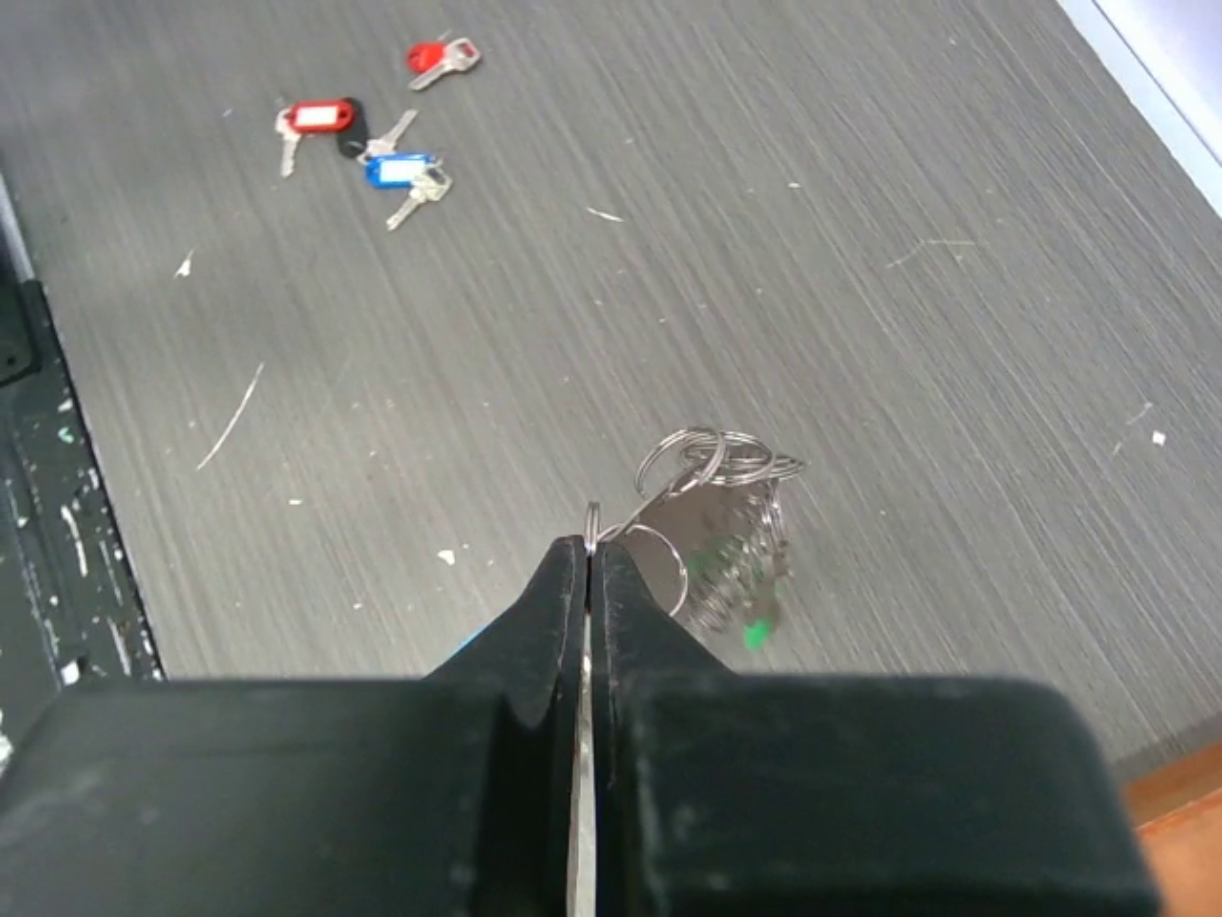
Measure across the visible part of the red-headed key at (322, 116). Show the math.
Physical span ~ 4.6 cm
Edge pixels: (289, 116), (354, 116)
Span in the image = 354 - 289 = 65 px
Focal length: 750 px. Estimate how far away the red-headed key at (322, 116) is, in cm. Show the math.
Distance = focal length * physical span / span in the image = 750 * 4.6 / 65 = 53.1 cm
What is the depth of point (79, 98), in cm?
55.5
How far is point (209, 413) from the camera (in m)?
0.491
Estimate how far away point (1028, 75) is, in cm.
48.0
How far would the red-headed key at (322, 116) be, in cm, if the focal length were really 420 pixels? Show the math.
Distance = focal length * physical span / span in the image = 420 * 4.6 / 65 = 29.7 cm
